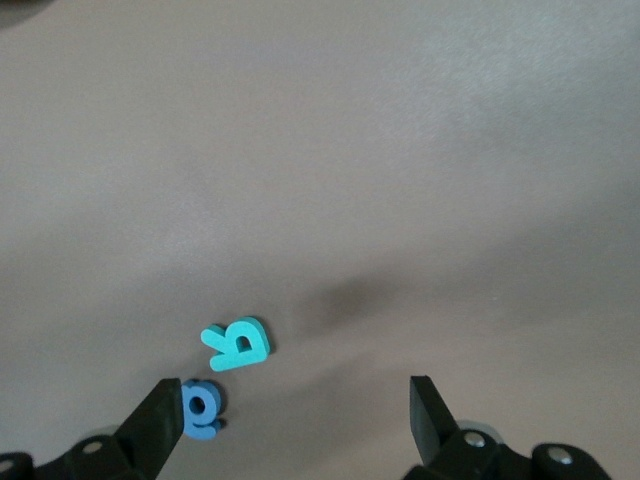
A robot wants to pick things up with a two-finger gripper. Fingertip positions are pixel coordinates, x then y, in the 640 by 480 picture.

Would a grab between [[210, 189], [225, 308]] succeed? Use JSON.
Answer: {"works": false, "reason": "misses"}

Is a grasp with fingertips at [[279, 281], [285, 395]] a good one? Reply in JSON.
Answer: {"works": false, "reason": "slips"}

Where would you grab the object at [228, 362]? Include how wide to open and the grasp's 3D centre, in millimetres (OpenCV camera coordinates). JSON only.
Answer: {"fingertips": [[226, 300], [250, 379]], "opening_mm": 48, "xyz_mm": [-48, 56, 220]}

